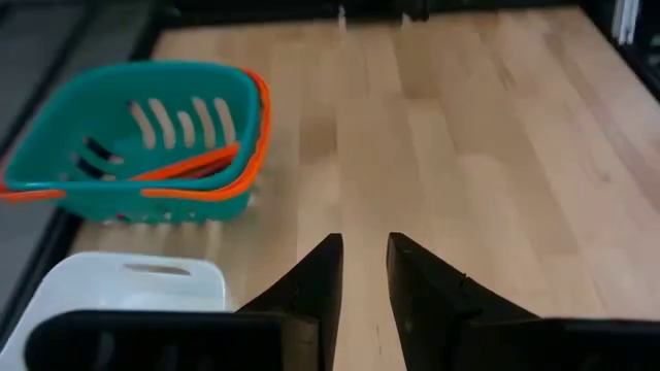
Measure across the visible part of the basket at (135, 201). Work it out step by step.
Real size ~ 22.2 cm
Opposite edges: (27, 135), (265, 147)
Size in the image = sqrt((265 - 27)**2 + (147 - 135)**2) = 238 px
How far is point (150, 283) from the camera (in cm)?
31.5
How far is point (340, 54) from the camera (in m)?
0.512
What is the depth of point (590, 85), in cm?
46.0
